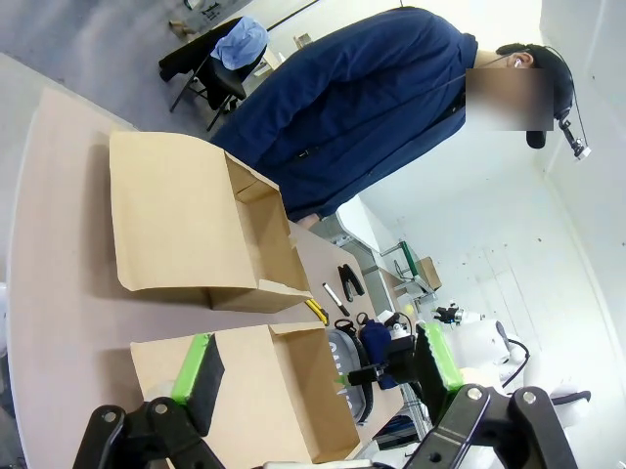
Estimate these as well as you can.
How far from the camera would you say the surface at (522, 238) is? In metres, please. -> 3.12 metres
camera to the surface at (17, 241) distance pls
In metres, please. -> 0.26 metres
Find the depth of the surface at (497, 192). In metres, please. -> 3.37 metres
